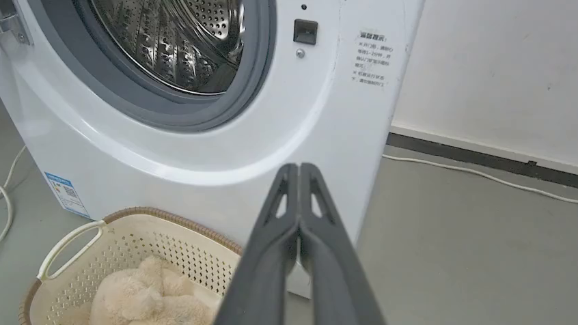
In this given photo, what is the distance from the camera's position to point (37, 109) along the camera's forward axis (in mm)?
517

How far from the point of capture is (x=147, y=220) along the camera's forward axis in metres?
0.57

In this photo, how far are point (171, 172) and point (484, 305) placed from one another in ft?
2.00

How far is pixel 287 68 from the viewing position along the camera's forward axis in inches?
13.70

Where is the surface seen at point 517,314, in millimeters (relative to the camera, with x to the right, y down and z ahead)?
(418, 279, 608)

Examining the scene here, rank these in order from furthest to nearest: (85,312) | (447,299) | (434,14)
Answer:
1. (434,14)
2. (447,299)
3. (85,312)

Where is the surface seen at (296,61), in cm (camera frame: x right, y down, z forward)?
(0.6, -10.3, 33.9)

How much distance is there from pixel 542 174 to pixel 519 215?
0.16 metres

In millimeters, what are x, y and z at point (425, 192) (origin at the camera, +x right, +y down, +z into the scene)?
(341, 75, 841)

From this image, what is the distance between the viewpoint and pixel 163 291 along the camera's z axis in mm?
541

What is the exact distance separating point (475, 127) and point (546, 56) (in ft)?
0.71

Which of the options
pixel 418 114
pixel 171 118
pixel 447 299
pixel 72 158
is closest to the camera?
pixel 171 118

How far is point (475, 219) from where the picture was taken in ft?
2.55

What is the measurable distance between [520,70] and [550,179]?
31.6 cm

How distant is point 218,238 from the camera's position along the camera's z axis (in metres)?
0.53

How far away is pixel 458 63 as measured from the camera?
771 mm

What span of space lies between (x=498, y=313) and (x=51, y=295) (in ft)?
2.44

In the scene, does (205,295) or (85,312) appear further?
(205,295)

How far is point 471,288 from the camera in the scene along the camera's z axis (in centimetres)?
64.7

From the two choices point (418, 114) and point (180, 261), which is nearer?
point (180, 261)

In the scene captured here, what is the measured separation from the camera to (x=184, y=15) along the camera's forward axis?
43.8 centimetres

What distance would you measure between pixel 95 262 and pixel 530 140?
980 millimetres

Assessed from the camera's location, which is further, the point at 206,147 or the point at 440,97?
the point at 440,97
